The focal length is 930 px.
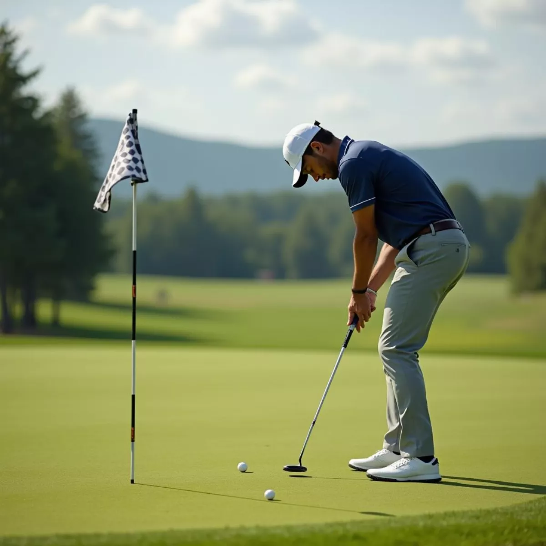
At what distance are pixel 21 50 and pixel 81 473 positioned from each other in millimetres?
32714

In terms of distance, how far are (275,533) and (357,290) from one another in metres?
1.89

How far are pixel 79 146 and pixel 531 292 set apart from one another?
27590 mm

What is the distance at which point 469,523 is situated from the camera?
355cm

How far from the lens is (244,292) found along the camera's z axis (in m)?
55.2

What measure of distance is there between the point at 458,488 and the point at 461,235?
4.32 feet

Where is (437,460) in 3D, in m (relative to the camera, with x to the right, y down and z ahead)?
(0.92, 1.04, 5.20)

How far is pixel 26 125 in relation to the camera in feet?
112

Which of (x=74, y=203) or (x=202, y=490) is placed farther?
(x=74, y=203)

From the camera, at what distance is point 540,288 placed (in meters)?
55.0

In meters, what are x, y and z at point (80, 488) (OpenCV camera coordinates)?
(-0.90, 1.01, 4.40)

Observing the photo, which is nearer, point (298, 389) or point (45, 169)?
point (298, 389)

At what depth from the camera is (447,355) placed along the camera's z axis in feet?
54.3

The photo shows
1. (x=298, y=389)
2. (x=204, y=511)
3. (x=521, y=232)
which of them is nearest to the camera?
(x=204, y=511)

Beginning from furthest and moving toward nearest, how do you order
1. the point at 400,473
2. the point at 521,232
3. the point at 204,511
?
the point at 521,232 → the point at 400,473 → the point at 204,511

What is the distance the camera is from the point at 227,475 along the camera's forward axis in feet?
15.7

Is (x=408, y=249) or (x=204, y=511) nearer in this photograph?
(x=204, y=511)

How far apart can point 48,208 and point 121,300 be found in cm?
2144

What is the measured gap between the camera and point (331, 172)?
511cm

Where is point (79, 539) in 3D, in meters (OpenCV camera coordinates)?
(-0.67, 0.93, 3.25)

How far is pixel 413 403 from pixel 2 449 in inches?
105

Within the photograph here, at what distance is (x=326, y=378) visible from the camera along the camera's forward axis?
36.9ft

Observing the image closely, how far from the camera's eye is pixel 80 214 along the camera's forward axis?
119ft
